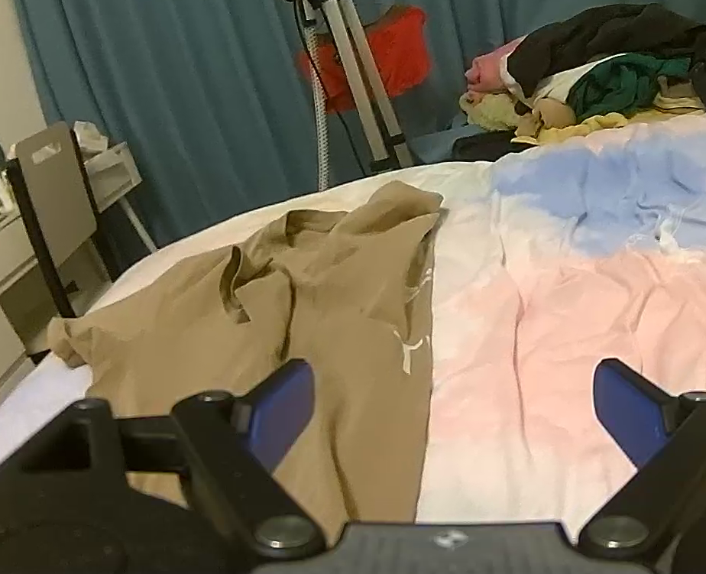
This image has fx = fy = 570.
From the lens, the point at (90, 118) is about 1.9 m away.
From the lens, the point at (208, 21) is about 1.6 m away.
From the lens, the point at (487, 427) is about 0.3 m away.
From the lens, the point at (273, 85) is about 1.7 m away.
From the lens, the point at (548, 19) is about 1.4 m away.
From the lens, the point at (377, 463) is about 0.3 m away.
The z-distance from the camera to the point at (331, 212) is 0.7 m.
